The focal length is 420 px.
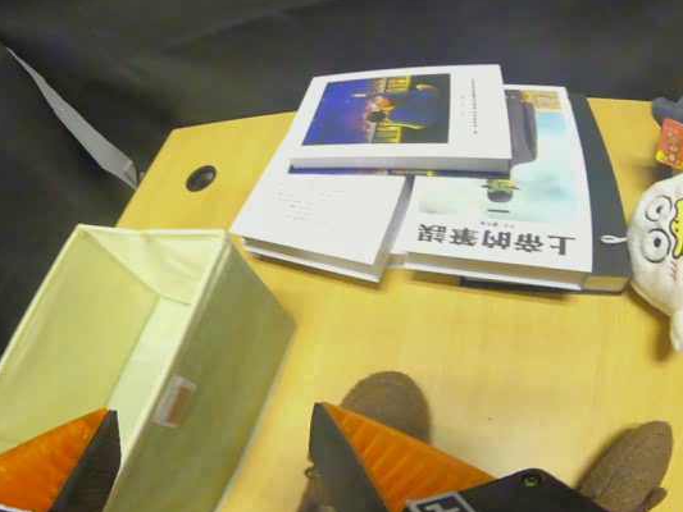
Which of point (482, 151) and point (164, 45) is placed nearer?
point (482, 151)

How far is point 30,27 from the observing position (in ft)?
1.80

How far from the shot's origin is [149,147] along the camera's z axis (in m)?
0.85

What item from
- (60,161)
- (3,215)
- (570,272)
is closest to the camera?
(570,272)

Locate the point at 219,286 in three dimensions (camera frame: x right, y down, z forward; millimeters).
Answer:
(-86, 25, 290)

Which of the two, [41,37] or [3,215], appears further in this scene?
[3,215]

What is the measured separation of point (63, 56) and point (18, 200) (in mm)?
376

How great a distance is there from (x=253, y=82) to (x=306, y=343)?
1.721 feet

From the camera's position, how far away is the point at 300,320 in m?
0.43

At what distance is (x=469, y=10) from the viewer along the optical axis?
47.0 cm

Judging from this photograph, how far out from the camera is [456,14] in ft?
1.59

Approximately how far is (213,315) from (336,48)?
51.9 cm

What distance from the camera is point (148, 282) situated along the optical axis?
0.46 metres

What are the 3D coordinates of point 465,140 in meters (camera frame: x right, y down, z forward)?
(0.123, -0.121, 0.374)

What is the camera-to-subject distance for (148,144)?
2.767ft

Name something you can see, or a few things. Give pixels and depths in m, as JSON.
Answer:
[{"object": "storage box", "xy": [203, 373], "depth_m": 0.276}]

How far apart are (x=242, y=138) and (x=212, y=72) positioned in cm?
15.5

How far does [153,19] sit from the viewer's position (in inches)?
21.78
